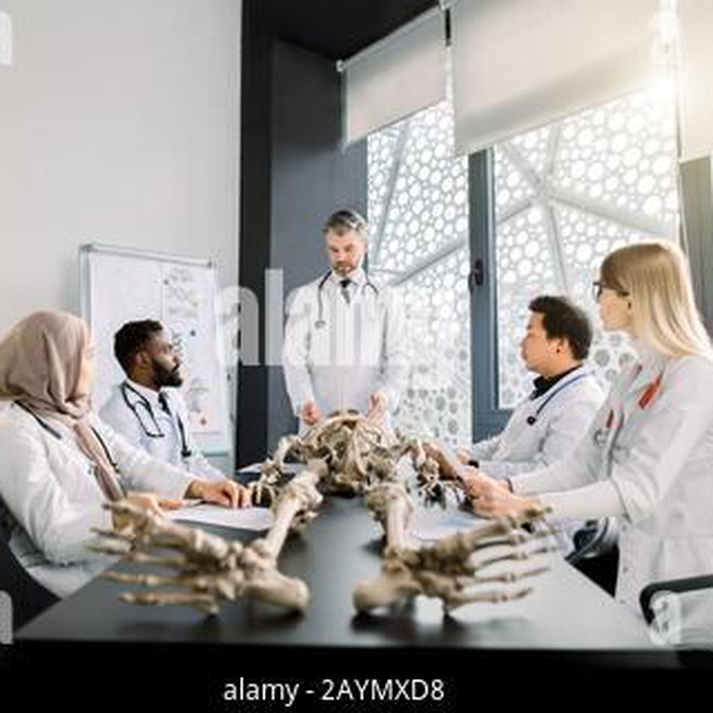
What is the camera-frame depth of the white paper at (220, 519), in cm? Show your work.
Edge pixels: (168, 513), (272, 521)
Actual size across the line of sight ≈ 19.1 cm
Size in pixels = √((272 − 168)² + (521 − 513)²) = 104 px
Focal length ≈ 690 px
Depth = focal length × actual size / size in pixels = 690 × 19.1 / 104 = 126.7 cm
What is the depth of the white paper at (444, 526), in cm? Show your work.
Edge pixels: (411, 527), (485, 521)
Actual size across the line of sight ≈ 13.0 cm
Size in pixels = √((485 − 411)² + (527 − 521)²) = 74 px
Depth = focal length × actual size / size in pixels = 690 × 13.0 / 74 = 121.2 cm
